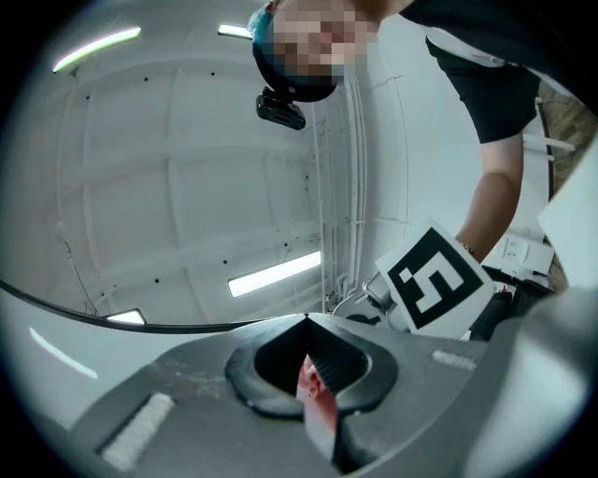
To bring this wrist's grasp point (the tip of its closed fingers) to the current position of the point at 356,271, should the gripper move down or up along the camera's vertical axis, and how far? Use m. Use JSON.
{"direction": "down", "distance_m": 0.462}

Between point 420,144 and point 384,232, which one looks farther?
point 384,232

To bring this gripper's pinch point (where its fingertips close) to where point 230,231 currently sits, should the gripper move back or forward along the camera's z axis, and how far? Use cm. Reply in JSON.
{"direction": "forward", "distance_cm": 188.4}

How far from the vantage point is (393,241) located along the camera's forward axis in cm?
215.7

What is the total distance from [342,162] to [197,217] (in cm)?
251.8

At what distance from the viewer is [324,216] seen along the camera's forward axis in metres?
2.577

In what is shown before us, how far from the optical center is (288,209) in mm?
2478

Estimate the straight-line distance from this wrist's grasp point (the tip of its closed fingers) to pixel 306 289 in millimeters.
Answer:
2864

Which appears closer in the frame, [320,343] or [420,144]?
[320,343]

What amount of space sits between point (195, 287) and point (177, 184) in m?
1.501

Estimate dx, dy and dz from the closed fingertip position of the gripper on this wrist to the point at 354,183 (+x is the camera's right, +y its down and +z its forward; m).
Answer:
(0.744, -0.928, 1.810)

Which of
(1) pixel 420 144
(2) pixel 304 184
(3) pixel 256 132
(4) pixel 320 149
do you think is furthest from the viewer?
(2) pixel 304 184

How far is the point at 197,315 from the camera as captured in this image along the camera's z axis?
6.006 ft

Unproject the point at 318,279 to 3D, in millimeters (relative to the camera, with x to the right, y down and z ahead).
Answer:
(322, 808, 3014)

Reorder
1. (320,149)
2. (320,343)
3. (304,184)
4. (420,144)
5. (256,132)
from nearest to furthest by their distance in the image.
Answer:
(320,343) < (420,144) < (256,132) < (320,149) < (304,184)

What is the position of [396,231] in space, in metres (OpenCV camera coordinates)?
(1.536, -0.194, 2.081)

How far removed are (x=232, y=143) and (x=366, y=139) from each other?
2.254 m

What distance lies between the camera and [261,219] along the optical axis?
223.6 cm

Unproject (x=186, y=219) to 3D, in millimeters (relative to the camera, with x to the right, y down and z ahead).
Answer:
(-1609, -316, 1607)

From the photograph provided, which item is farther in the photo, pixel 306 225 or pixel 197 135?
pixel 306 225

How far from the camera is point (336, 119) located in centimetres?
206.4

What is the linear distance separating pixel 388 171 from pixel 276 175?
186.3cm

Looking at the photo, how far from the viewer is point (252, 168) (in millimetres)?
1995

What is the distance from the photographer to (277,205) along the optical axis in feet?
7.692

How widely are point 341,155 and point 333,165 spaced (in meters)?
0.267

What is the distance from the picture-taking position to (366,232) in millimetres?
2565

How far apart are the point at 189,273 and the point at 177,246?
1.371 feet
